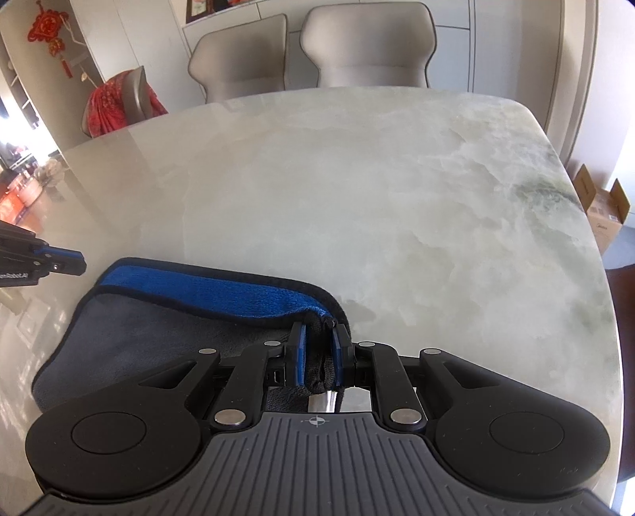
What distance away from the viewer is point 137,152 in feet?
1.60

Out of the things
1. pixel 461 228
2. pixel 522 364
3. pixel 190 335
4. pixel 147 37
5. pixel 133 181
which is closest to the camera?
pixel 522 364

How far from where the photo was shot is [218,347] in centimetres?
20.6

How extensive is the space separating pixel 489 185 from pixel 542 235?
7.8 centimetres

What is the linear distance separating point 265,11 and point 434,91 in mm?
985

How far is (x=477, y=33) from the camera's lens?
0.74 metres

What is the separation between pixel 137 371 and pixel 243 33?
3.835 feet

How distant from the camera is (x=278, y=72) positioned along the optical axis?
914mm

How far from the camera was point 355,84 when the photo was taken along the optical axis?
3.002 feet

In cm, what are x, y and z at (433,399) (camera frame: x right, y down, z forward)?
(3.0, 3.6, 6.8)

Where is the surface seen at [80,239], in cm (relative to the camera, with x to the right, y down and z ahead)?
(-37.4, -3.7, 35.1)

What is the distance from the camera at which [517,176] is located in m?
0.27

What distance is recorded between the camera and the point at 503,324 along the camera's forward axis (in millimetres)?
181

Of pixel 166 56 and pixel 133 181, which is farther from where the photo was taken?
pixel 166 56

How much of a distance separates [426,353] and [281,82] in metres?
1.11

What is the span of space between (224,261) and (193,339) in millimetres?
80

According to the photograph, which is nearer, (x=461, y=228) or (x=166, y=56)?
(x=461, y=228)

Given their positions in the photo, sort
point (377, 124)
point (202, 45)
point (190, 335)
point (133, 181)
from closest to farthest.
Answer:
point (190, 335) → point (377, 124) → point (133, 181) → point (202, 45)

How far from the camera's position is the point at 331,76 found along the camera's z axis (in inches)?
35.76

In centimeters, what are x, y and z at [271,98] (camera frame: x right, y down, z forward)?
(-9.2, -31.2, 49.8)

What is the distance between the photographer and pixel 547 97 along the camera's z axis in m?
0.80

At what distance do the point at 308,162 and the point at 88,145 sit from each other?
860 millimetres
